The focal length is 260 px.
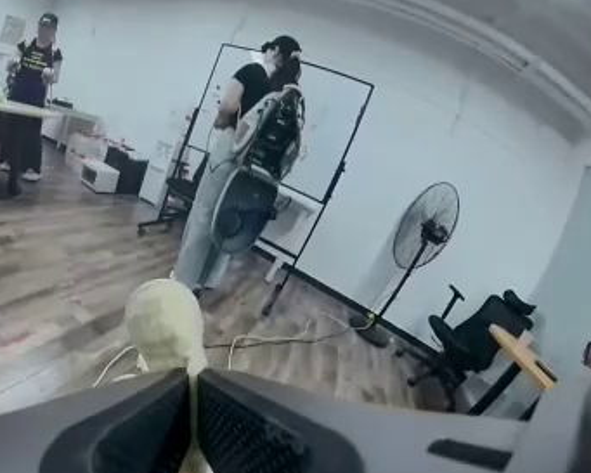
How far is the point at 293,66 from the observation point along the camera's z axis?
1.330 meters

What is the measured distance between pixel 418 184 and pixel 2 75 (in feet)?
21.924

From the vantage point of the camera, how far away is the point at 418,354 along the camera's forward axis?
2561 mm

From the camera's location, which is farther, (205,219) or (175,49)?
(175,49)

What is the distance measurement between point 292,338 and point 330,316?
75.2 cm

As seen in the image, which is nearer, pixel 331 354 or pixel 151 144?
pixel 331 354

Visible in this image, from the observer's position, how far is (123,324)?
0.975 meters

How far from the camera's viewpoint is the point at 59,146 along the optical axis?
3100 millimetres

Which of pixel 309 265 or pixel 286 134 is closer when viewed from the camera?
pixel 286 134

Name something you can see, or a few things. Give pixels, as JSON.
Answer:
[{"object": "cloth", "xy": [165, 323]}]

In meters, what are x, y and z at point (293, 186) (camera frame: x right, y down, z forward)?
(-0.005, -0.360, 1.939)

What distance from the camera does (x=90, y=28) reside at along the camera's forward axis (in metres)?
2.691

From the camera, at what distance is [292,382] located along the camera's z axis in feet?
4.273

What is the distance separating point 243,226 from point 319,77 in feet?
4.121

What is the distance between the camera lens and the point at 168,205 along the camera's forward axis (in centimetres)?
267.1

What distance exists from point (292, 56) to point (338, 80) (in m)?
0.601

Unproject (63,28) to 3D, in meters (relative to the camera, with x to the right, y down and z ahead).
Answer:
(-3.659, -3.962, 2.724)

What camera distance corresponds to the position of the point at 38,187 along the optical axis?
1.614m
